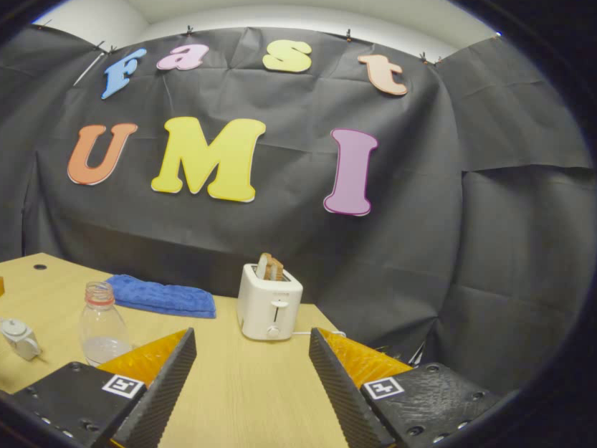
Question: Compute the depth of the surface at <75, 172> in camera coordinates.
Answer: It's 58.9 cm away.

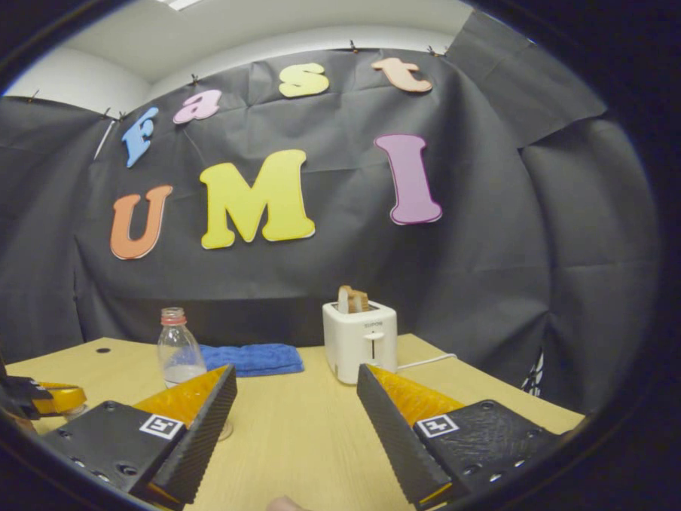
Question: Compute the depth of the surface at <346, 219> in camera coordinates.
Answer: It's 64.2 cm away.

